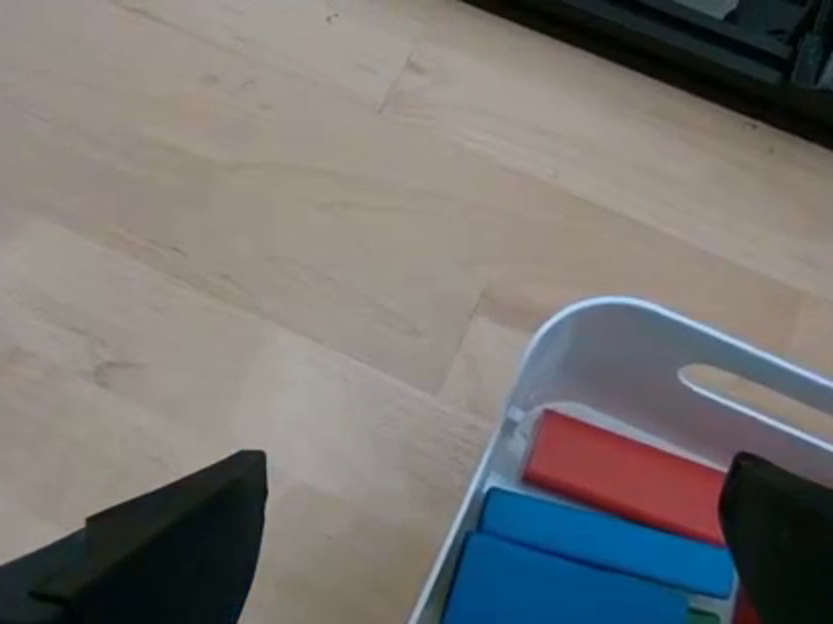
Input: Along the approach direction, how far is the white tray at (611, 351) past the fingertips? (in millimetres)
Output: It's 70 mm.
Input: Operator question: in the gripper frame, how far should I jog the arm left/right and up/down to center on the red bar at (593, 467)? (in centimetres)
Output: Shift 3.9 cm right and 4.8 cm down.
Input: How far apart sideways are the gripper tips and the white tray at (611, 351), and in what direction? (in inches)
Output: Should be 1.4 in right.
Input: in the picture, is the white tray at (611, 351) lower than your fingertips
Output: No.
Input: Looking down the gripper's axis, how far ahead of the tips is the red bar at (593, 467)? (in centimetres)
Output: I'd say 8.6 cm.
